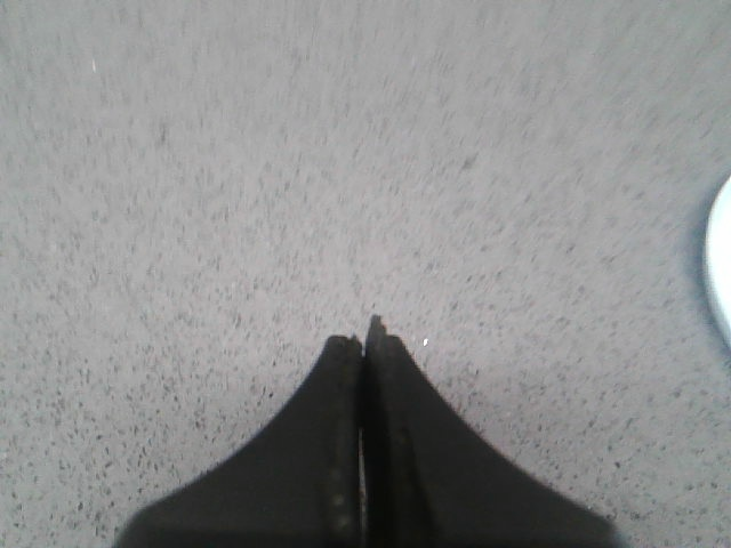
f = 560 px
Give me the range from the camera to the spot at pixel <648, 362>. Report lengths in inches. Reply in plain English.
The estimated depth of the spot at pixel <648, 362> from the camera is 10.7 in.

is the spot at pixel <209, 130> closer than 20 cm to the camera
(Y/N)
N.

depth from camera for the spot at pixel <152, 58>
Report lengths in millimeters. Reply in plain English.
The spot at pixel <152, 58> has a depth from the camera of 368 mm.

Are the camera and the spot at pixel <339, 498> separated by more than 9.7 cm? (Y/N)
N.

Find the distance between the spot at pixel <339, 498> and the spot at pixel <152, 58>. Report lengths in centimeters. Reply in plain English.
The vector from the spot at pixel <339, 498> to the spot at pixel <152, 58> has a length of 36.6 cm.

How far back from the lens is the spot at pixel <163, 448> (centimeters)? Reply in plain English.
The spot at pixel <163, 448> appears at a camera distance of 25.2 cm.

